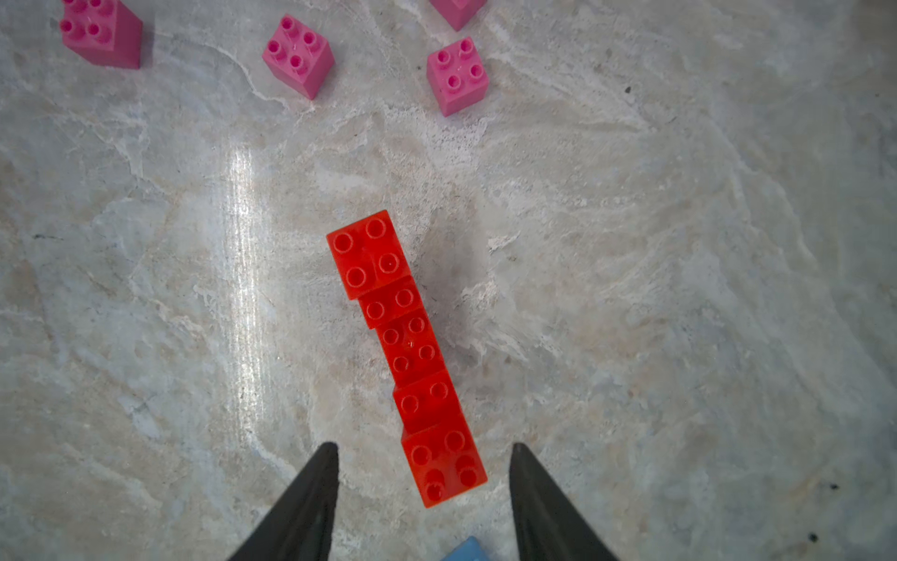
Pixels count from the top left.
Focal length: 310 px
Suppose a toy car drives from the pink brick @ <297, 55> straight to the photo's right side. Does it have to cross the middle of the photo? Answer: yes
Splitting the image down the middle and listing items per half, on which half's list, left or right, does the pink brick @ <297, 55> not appear? Answer: right
